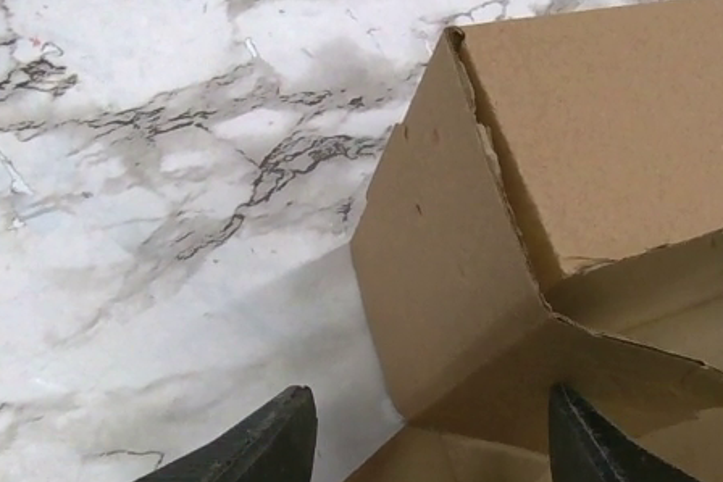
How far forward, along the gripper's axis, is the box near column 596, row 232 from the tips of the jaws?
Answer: Close to 0.8 centimeters.
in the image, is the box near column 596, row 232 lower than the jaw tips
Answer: No.
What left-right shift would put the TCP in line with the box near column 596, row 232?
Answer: Should be 3.1 centimeters right.
